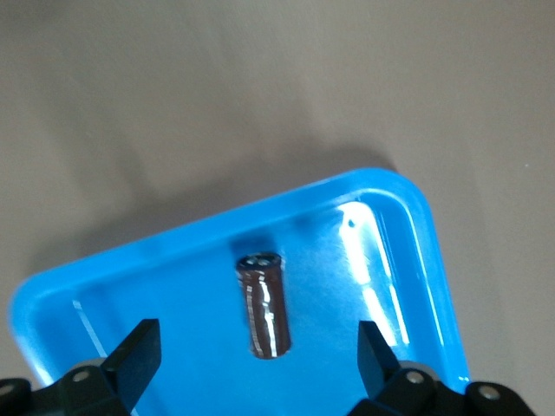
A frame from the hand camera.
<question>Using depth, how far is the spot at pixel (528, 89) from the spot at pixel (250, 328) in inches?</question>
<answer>8.7</answer>
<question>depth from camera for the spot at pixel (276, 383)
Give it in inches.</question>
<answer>9.7</answer>
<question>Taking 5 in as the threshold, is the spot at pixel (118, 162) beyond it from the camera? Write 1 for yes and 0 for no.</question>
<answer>1</answer>
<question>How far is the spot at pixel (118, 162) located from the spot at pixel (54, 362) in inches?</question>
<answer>5.3</answer>
